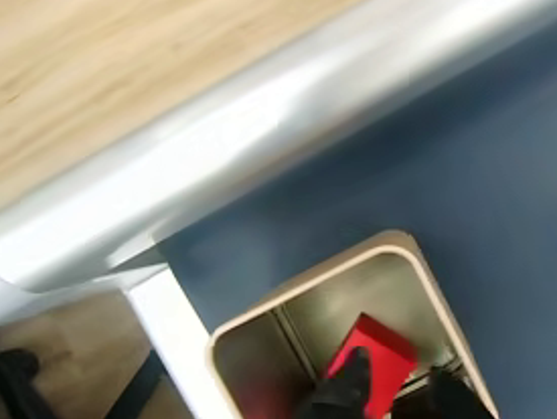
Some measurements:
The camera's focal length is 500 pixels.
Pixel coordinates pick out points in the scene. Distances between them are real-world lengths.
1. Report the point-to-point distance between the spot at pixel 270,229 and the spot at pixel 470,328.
Roughly 10.0 cm in a straight line.
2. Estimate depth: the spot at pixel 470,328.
20.4 cm, roughly.
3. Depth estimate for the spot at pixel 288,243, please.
About 22.6 cm from the camera.
